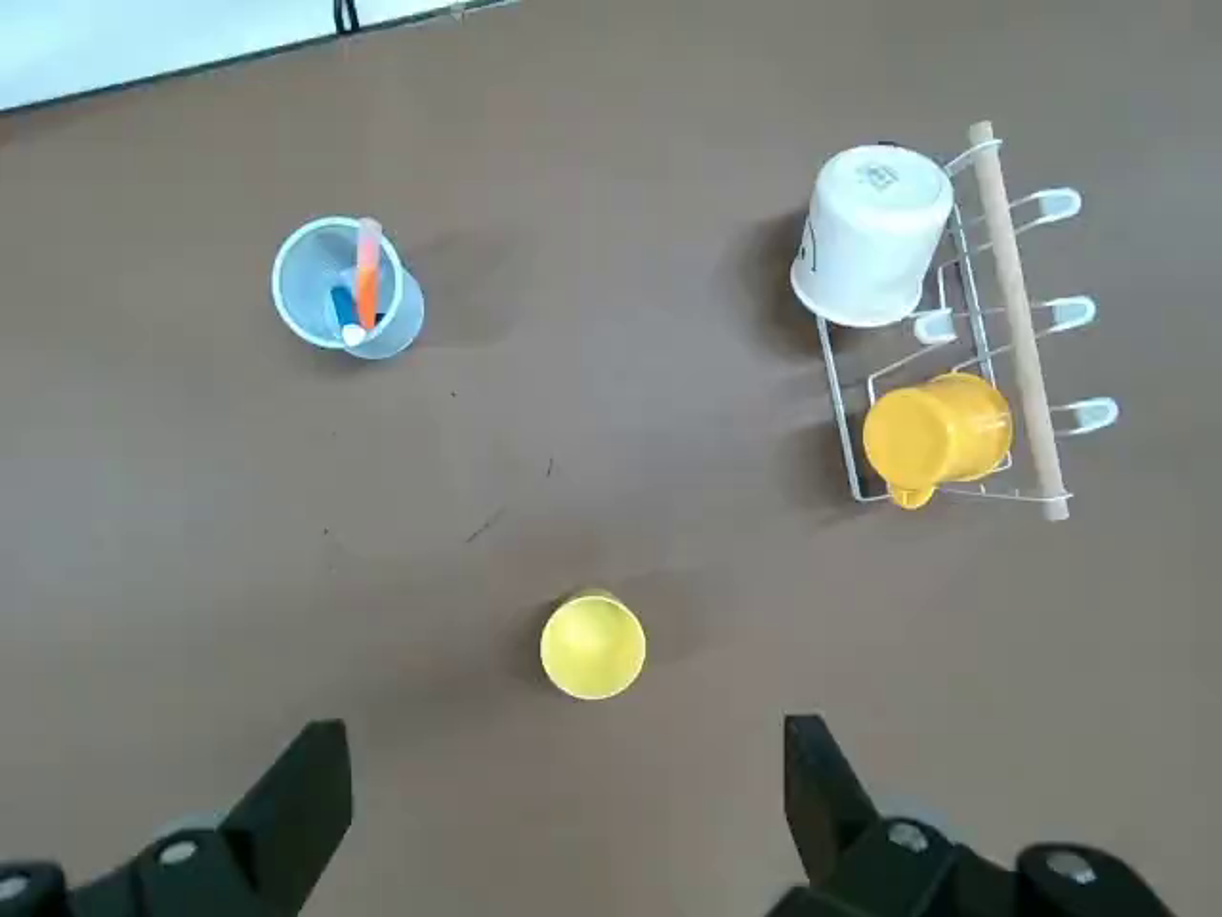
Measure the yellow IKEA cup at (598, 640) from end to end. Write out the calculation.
Physical span ~ 8.4 cm
Edges: (555, 685), (630, 609)
Span in the image = sqrt((630 - 555)**2 + (685 - 609)**2) = 107 px
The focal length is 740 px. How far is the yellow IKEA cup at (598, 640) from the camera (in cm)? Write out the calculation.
Distance = focal length * physical span / span in the image = 740 * 8.4 / 107 = 58.1 cm
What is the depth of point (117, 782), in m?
0.612
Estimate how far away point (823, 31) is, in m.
0.610
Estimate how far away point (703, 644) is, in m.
0.622
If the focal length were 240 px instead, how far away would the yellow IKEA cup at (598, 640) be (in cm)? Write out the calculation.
Distance = focal length * physical span / span in the image = 240 * 8.4 / 107 = 18.8 cm
